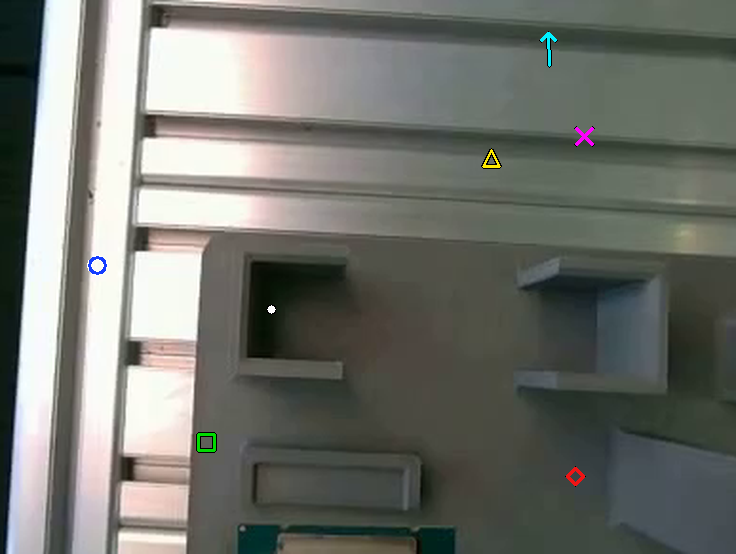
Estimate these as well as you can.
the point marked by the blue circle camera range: 10.1 inches
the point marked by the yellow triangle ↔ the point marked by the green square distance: 5.5 inches
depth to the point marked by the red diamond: 10.1 inches
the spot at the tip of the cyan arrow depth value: 11.1 inches
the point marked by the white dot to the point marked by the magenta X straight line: 5.0 inches
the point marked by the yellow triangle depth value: 10.8 inches
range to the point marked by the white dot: 10.0 inches
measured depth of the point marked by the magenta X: 10.9 inches
